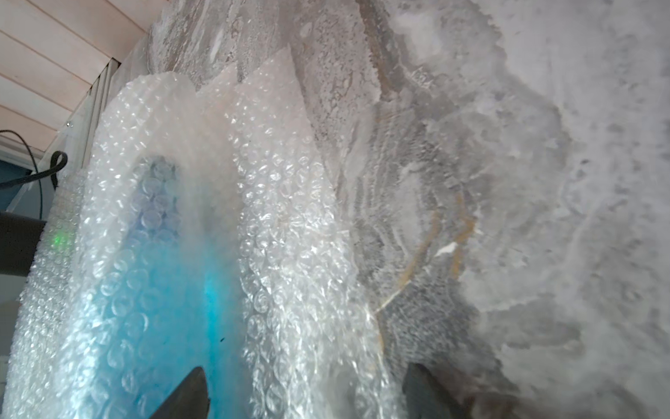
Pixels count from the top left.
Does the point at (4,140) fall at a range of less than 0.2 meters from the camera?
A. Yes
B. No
B. No
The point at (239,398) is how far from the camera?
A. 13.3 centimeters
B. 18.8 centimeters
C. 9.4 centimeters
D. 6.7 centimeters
A. 13.3 centimeters
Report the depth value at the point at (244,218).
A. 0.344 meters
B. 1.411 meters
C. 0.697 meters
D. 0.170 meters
D. 0.170 meters
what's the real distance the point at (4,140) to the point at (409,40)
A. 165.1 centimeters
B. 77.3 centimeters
B. 77.3 centimeters
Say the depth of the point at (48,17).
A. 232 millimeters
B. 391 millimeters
B. 391 millimeters
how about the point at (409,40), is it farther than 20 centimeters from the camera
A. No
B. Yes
A. No
